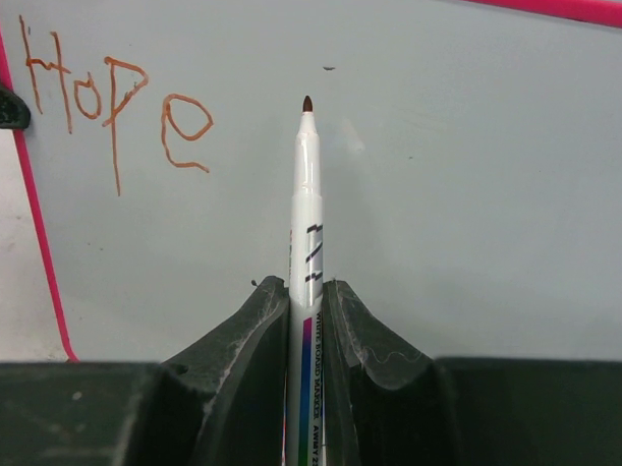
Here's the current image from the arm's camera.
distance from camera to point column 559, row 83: 13.7 cm
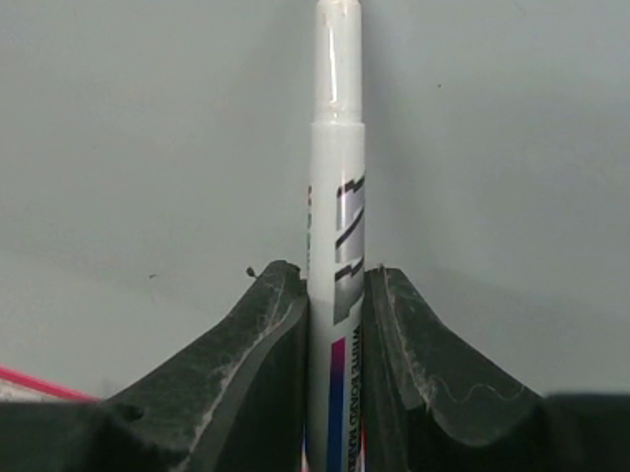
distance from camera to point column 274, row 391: 8.5 cm
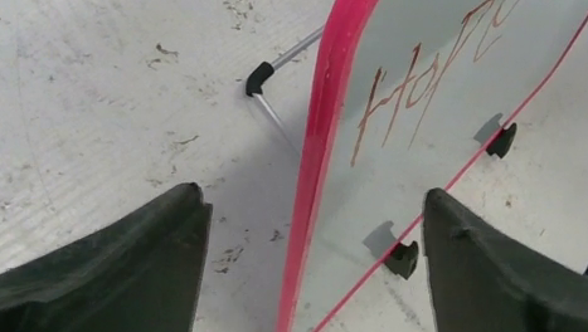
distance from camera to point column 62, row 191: 30.8 cm
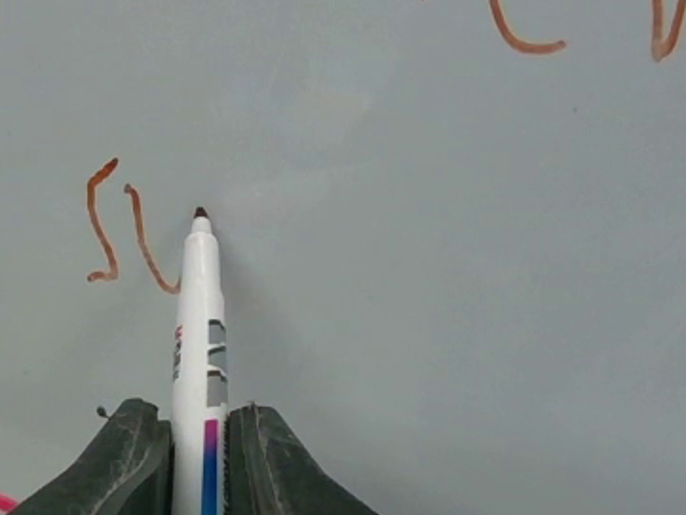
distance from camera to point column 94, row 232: 20.8 cm
